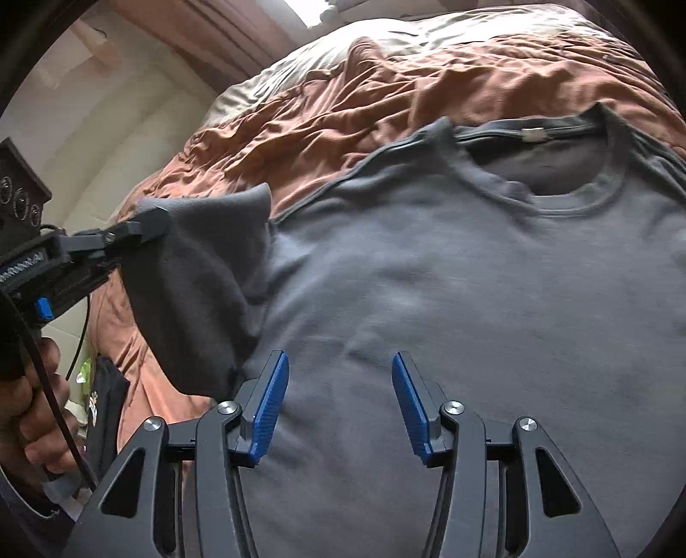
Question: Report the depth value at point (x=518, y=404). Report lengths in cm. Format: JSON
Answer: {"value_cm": 10.5}

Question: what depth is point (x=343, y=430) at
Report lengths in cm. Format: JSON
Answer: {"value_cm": 14.4}

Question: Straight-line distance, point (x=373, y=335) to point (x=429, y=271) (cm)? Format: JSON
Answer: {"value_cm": 5.3}

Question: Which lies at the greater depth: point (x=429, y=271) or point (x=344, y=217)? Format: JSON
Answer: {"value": "point (x=344, y=217)"}

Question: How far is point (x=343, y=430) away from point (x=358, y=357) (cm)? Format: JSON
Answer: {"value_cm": 4.6}

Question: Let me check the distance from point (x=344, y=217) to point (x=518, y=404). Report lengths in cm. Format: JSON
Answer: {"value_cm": 18.5}

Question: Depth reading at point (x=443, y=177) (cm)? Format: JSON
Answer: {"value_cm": 18.3}

